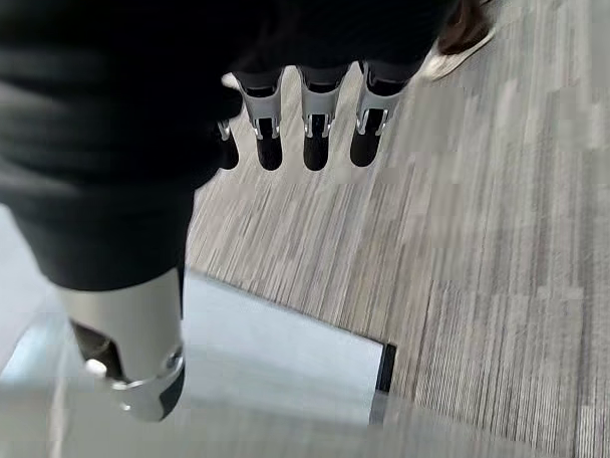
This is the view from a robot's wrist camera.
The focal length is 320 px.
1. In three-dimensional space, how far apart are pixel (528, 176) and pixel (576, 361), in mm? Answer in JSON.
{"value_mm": 428}
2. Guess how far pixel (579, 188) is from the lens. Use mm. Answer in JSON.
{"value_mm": 712}
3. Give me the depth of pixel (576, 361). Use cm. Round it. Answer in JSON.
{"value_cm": 59}
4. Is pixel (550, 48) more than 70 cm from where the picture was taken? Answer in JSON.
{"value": true}
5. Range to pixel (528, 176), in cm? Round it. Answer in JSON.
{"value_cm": 81}
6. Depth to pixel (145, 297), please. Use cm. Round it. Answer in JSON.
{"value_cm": 7}
